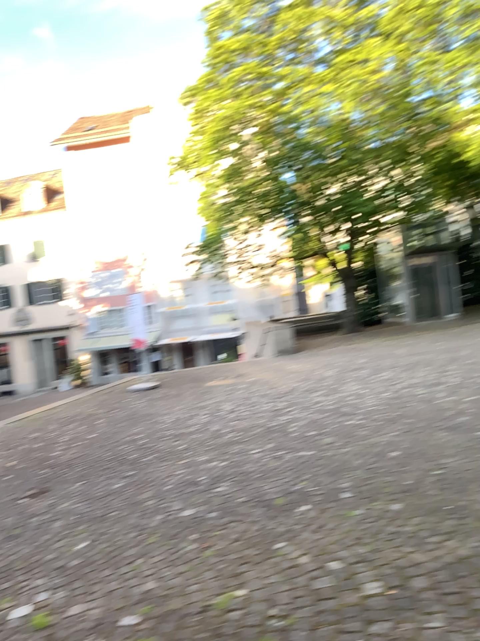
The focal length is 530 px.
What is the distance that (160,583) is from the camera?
9.35ft

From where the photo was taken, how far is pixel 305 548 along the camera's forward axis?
2992 millimetres

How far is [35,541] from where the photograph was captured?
382cm

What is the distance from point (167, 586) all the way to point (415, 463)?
2.14m

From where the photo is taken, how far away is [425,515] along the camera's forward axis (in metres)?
3.17

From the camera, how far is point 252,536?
10.8ft

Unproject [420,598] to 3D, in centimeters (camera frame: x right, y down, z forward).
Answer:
(79, 125, 233)

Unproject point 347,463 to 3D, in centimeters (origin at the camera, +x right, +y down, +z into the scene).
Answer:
(89, 122, 433)

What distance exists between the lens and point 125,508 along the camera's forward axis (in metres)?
4.24

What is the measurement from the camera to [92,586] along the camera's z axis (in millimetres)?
2947

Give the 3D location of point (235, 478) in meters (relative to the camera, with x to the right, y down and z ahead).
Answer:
(-0.03, 1.40, 4.53)

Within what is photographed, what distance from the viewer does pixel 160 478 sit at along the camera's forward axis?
4859 mm

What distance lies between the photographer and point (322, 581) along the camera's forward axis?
2.60 m

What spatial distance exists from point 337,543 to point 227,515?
942mm
